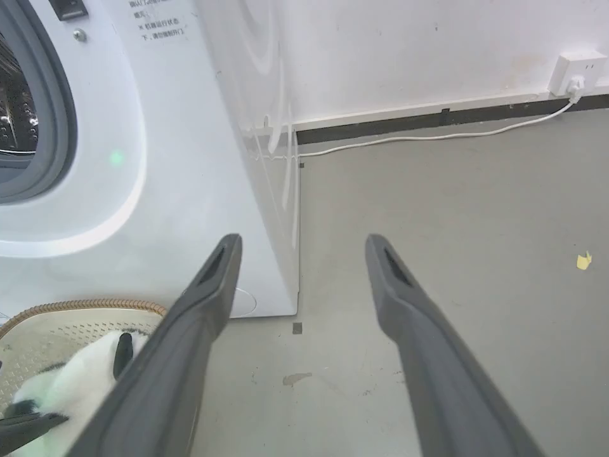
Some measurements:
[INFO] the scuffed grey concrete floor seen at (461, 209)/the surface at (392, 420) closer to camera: the surface at (392, 420)
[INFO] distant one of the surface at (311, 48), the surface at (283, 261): the surface at (311, 48)
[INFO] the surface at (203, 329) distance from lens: 8cm
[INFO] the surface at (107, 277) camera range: 43cm
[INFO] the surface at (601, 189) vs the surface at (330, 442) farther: the surface at (601, 189)
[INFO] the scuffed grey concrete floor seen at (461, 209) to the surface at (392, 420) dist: 43cm
